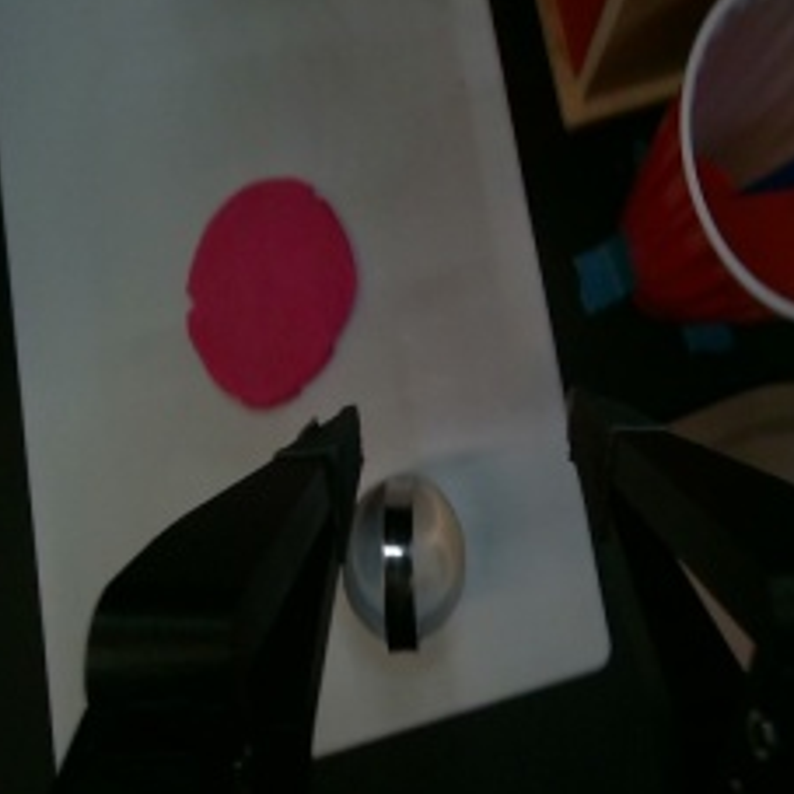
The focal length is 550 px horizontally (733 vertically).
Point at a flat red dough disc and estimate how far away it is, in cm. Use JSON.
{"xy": [271, 285], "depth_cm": 26.9}
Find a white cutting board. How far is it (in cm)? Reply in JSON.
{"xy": [376, 131], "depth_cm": 27.7}
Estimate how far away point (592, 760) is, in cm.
26.3
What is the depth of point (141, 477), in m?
0.264
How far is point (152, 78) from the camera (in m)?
0.275
